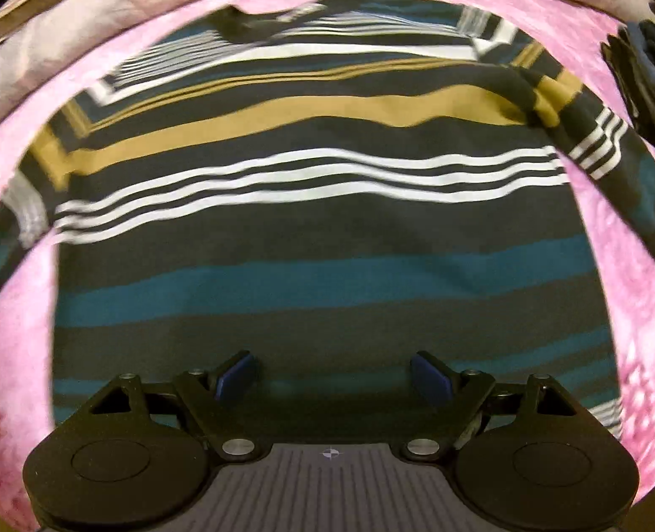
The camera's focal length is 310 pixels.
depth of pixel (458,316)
0.176 meters
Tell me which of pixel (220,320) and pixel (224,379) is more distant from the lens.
pixel (220,320)
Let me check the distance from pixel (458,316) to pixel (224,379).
0.138 meters
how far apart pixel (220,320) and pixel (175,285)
0.039 meters
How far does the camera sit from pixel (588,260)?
0.182 meters
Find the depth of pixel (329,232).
0.190 meters
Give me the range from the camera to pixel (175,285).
0.185 meters
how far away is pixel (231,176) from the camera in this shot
0.202 meters
